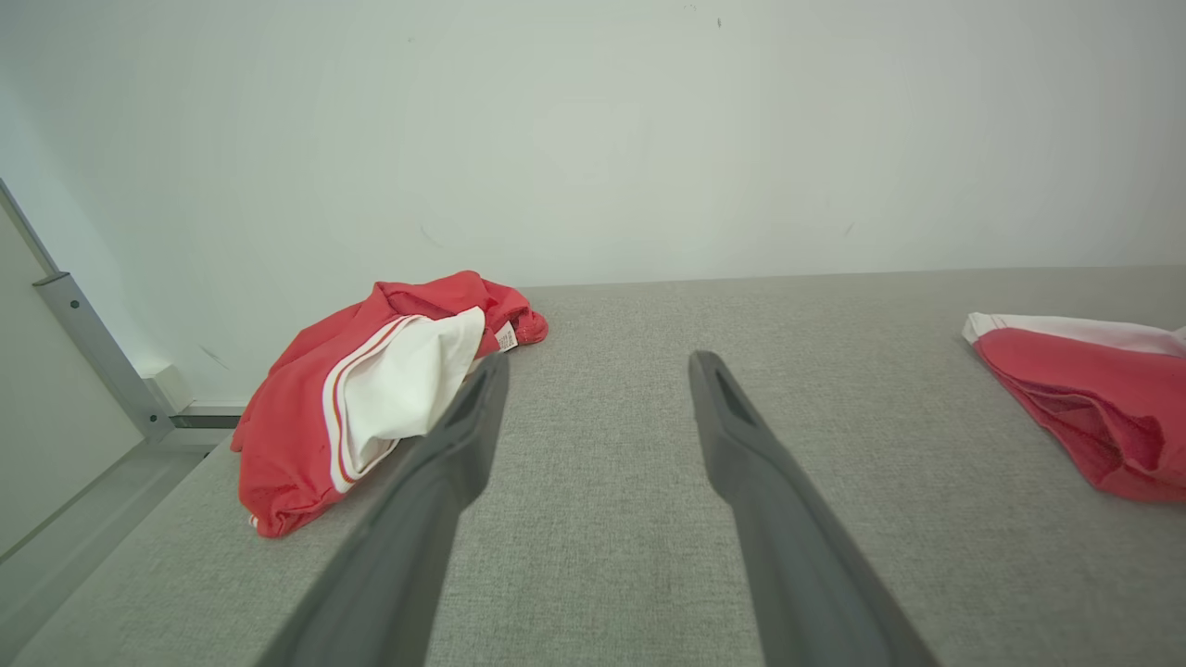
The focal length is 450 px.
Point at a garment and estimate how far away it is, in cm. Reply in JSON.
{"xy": [359, 385], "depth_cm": 27.0}
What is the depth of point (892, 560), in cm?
19.6
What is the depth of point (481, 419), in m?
0.089
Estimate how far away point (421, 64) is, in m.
0.543
